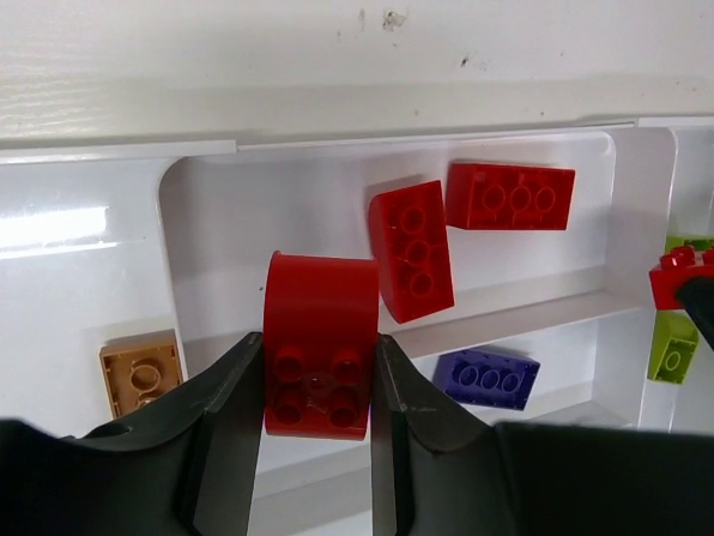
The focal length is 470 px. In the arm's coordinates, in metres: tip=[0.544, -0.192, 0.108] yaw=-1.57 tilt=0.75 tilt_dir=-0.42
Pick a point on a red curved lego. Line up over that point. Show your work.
Red curved lego: at (320, 300)
Going straight down, the gripper lands at: (311, 344)
Offset right in the image ≈ -0.001 m
Offset up in the image ≈ 0.017 m
Image right, in the arm's axes = (cos(yaw), sin(yaw)) = (cos(-1.57), sin(-1.57)) = (0.001, -1.000)
Image up, in the arm's axes = (-sin(yaw), cos(yaw)) = (1.000, 0.001)
Move = offset right × image right + offset up × image up = -0.001 × (0.001, -1.000) + 0.017 × (1.000, 0.001) = (0.017, 0.001) m
Goal = tip + move = (0.544, -0.192) + (0.017, 0.001) = (0.561, -0.191) m
Length of the move = √(0.017² + 0.001²) = 0.017 m
Lined up already (within 0.02 m)? 0.017 < 0.02, so yes
